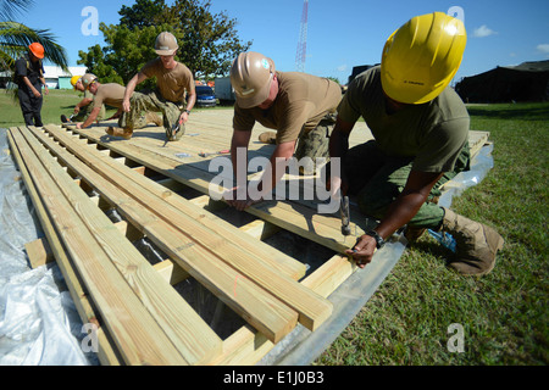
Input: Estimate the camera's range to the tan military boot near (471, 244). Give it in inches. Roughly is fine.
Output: roughly 40 in
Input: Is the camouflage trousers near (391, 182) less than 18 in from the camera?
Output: no
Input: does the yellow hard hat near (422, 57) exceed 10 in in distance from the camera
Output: yes
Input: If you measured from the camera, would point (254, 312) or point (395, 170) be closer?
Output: point (254, 312)
